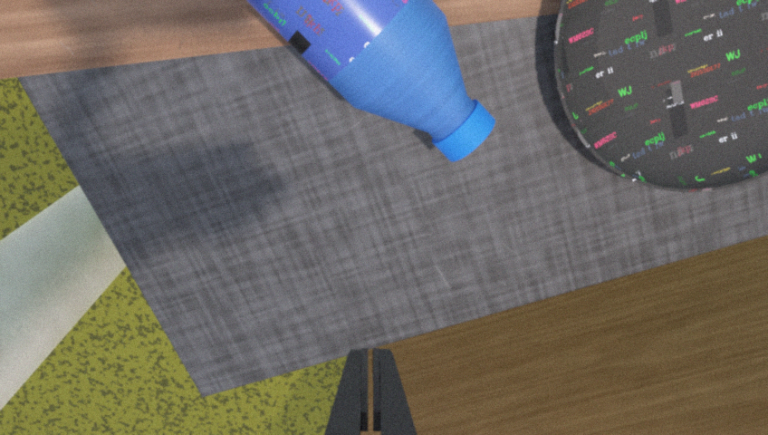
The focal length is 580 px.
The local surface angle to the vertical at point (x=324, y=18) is 76°.
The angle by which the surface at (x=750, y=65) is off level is 0°.
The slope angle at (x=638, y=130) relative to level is 20°.
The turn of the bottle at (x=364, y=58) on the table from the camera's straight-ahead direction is 44°.
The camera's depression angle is 67°.
